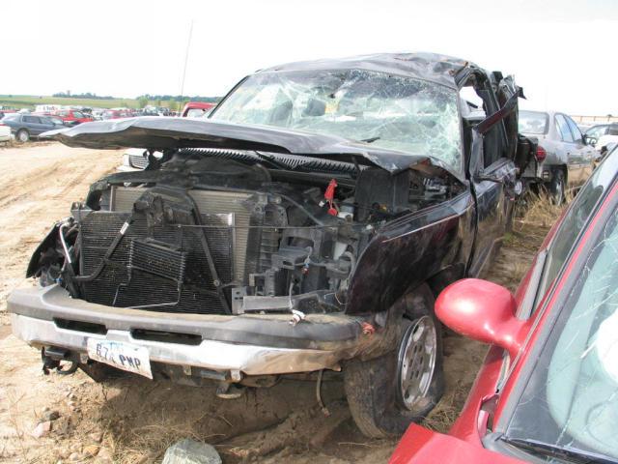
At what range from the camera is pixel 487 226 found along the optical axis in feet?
12.7

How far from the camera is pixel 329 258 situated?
2.70 m

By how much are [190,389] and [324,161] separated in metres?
1.66

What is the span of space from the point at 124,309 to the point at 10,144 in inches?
909

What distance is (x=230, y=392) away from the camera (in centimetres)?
255

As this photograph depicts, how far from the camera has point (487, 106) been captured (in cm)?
467

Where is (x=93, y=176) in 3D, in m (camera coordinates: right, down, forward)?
(-4.97, -1.28, 12.45)

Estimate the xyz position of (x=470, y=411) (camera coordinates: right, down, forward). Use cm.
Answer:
(43, 48, 145)

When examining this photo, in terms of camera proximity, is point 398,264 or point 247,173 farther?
point 247,173

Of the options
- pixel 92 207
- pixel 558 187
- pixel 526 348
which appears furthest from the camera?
pixel 558 187

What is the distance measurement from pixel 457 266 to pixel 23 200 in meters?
8.74

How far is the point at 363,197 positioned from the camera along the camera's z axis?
9.55 feet

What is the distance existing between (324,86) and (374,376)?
7.46 ft

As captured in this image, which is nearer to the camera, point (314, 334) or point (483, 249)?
point (314, 334)

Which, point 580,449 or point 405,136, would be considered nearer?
point 580,449

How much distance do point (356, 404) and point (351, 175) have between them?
1.39 m

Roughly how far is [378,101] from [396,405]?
6.78 ft

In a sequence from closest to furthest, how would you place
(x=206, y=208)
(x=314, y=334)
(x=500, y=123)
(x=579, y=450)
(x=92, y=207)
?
1. (x=579, y=450)
2. (x=314, y=334)
3. (x=206, y=208)
4. (x=92, y=207)
5. (x=500, y=123)

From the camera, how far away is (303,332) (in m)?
2.27

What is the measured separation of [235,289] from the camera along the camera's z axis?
103 inches

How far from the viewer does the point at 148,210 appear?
2834mm

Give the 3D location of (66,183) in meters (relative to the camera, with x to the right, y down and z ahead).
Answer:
(-5.19, -1.04, 11.55)

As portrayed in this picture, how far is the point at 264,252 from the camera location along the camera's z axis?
2.73m
